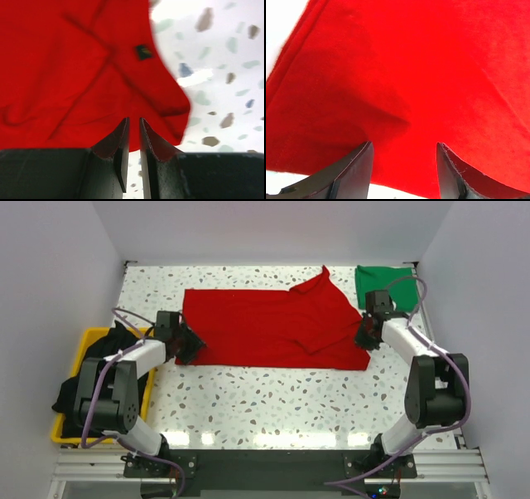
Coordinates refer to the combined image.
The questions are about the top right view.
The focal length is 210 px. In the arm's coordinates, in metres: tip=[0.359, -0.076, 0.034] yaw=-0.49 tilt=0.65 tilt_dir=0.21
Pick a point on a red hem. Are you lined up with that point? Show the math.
Red hem: at (287, 52)
Where the gripper would land if lowered vertically: (393, 134)
Error right in the image ≈ -0.056 m
Error up in the image ≈ 0.065 m
Image right, in the arm's axes = (cos(yaw), sin(yaw)) = (cos(-0.49), sin(-0.49)) = (0.882, -0.471)
Image up, in the arm's axes = (-sin(yaw), cos(yaw)) = (0.471, 0.882)
Move = error right · image right + error up · image up = -0.056 · (0.882, -0.471) + 0.065 · (0.471, 0.882) = (-0.019, 0.084) m
New position = tip + move = (0.359, -0.076) + (-0.019, 0.084) = (0.340, 0.008) m
Length of the move = √((-0.019)² + 0.084²) = 0.086 m
Lined up (within 0.02 m)? 0.086 ≥ 0.02, so no
